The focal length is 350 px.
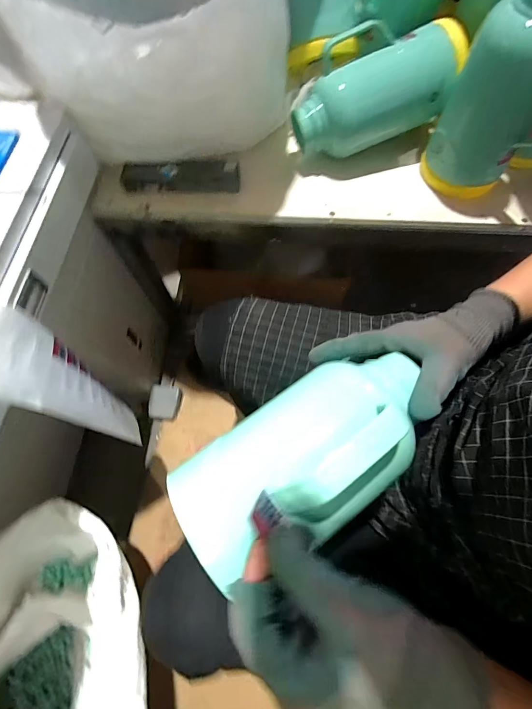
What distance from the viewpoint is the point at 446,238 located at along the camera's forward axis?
615mm

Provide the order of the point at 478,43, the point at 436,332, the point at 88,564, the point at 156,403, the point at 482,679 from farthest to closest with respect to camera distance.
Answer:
the point at 156,403
the point at 88,564
the point at 478,43
the point at 436,332
the point at 482,679

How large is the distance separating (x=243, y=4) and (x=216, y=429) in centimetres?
77.5

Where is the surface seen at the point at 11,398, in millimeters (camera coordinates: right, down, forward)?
(-294, 51, 408)

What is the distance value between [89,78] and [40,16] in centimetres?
6.9

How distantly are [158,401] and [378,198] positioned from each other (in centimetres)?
68.1

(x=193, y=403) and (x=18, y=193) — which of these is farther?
(x=193, y=403)

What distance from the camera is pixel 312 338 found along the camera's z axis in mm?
437

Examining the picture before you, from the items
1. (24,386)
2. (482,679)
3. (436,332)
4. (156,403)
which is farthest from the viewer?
(156,403)

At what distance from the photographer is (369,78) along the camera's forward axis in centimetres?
53.7

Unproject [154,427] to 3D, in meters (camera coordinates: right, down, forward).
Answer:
(-0.276, 0.183, 0.875)

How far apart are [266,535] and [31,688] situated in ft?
2.965

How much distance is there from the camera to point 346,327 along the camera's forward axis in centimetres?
45.7

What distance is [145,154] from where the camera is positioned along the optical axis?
0.557 metres

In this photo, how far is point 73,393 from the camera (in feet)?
1.594

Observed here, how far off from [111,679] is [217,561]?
0.470 metres

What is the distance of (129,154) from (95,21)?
0.218m

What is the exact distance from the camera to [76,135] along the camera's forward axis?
1.742 ft

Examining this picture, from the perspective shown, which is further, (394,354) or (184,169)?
(184,169)

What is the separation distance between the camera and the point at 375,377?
1.084ft

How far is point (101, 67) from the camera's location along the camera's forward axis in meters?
0.398

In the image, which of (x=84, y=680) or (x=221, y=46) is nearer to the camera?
(x=221, y=46)

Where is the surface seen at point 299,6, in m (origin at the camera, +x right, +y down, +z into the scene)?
(0.081, -0.827, 0.796)
